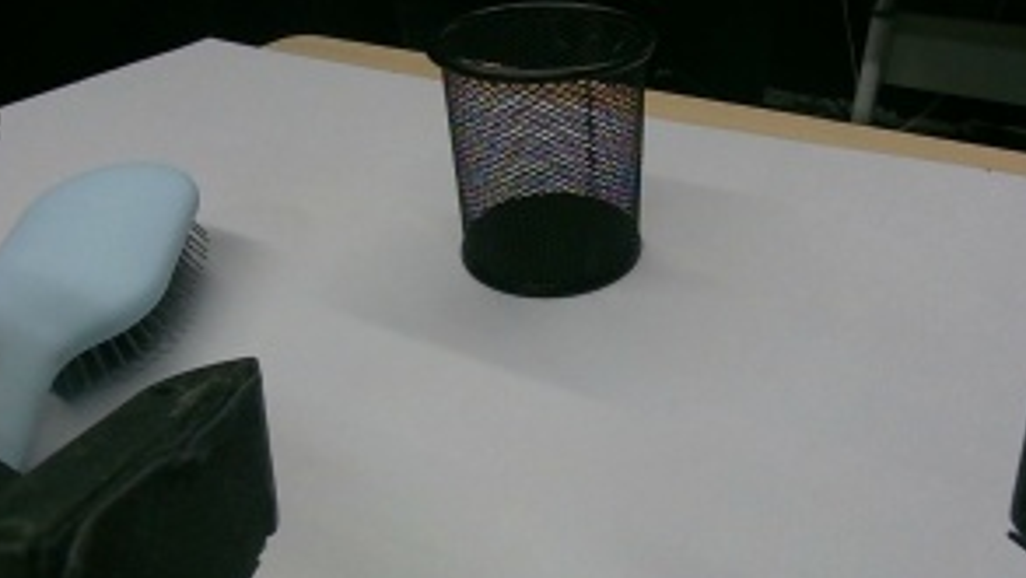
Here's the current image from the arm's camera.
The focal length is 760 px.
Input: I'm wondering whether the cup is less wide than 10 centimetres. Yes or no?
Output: Yes.
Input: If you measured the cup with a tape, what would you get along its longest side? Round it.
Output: 12 centimetres.
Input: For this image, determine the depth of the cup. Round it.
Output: 27 centimetres.
